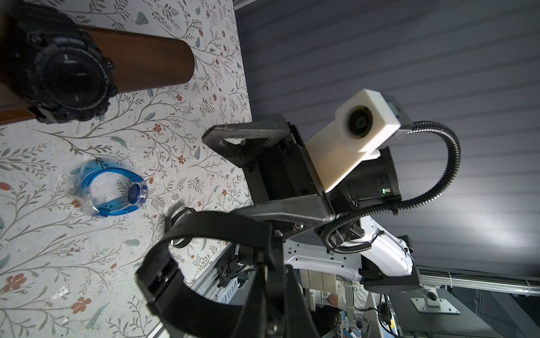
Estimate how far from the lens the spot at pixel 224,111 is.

56.4 centimetres, roughly.

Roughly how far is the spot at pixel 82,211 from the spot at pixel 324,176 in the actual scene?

The distance is about 31.0 centimetres.

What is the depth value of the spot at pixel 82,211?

The depth is 24.9 centimetres.

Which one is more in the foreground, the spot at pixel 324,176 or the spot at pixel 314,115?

Should be the spot at pixel 324,176.

